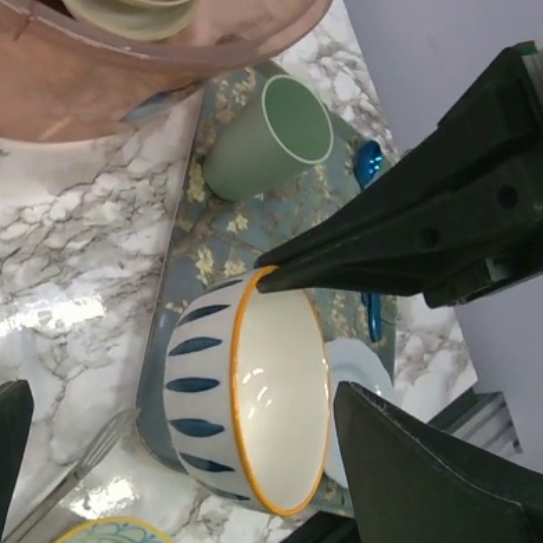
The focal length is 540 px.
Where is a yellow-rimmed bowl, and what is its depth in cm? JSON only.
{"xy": [273, 391], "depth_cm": 28.6}
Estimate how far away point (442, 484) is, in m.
0.083
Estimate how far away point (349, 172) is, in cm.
65.8
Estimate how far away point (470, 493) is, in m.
0.075
